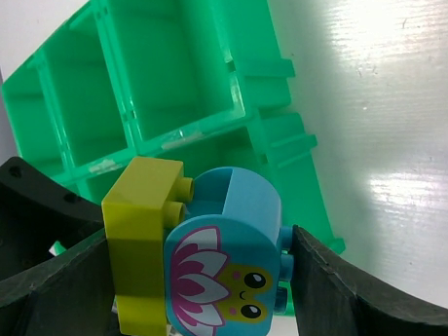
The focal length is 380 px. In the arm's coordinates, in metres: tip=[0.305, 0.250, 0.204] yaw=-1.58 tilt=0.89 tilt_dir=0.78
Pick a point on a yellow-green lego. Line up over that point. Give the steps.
Yellow-green lego: at (143, 248)
Going straight down, the gripper lands at: (204, 234)
Gap right in the image ≈ 0.000 m
Gap up in the image ≈ 0.004 m
Image right, in the arm's axes = (cos(yaw), sin(yaw)) = (cos(-1.58), sin(-1.58)) = (-0.009, -1.000)
Image up, in the arm's axes = (-sin(yaw), cos(yaw)) = (1.000, -0.009)
Move = gap right × image right + gap up × image up = 0.000 × (-0.009, -1.000) + 0.004 × (1.000, -0.009) = (0.004, 0.000) m
Target = tip + move = (0.305, 0.250) + (0.004, 0.000) = (0.309, 0.250) m
Distance to move = √(0.004² + 0.000²) = 0.004 m
Lined up already (within 0.02 m)? 0.004 < 0.02, so yes
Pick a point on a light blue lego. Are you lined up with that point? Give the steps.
Light blue lego: at (225, 258)
Going straight down, the gripper lands at: (204, 234)
Gap right in the image ≈ 0.023 m
Gap up in the image ≈ 0.002 m
Image right, in the arm's axes = (cos(yaw), sin(yaw)) = (cos(-1.58), sin(-1.58)) = (-0.009, -1.000)
Image up, in the arm's axes = (-sin(yaw), cos(yaw)) = (1.000, -0.009)
Move = gap right × image right + gap up × image up = 0.023 × (-0.009, -1.000) + 0.002 × (1.000, -0.009) = (0.002, -0.023) m
Target = tip + move = (0.305, 0.250) + (0.002, -0.023) = (0.307, 0.227) m
Distance to move = √(0.002² + (-0.023)²) = 0.023 m
Lined up (within 0.02 m)? 0.023 ≥ 0.02, so no
